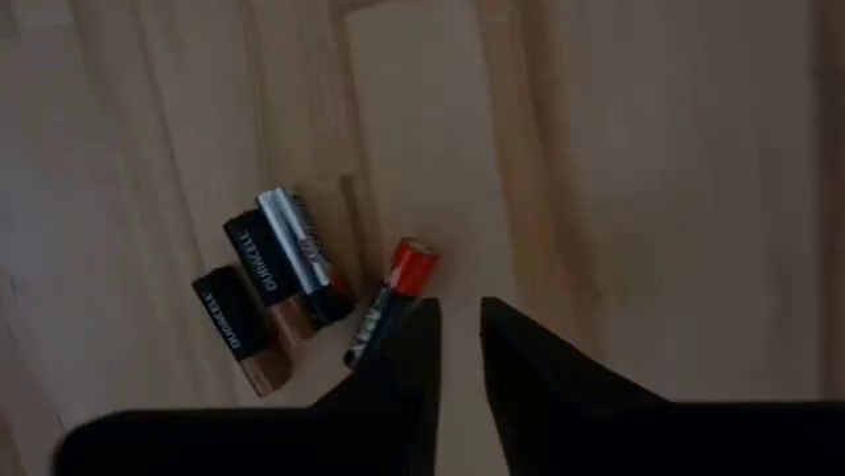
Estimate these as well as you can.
The off-center distance of the black-and-copper battery located at x=221, y=291 from the gripper centerline is 8.1 cm to the left.
Counting only the direction the gripper points, the black-and-copper battery located at x=221, y=291 is ahead of the jaw tips by 3.6 cm.
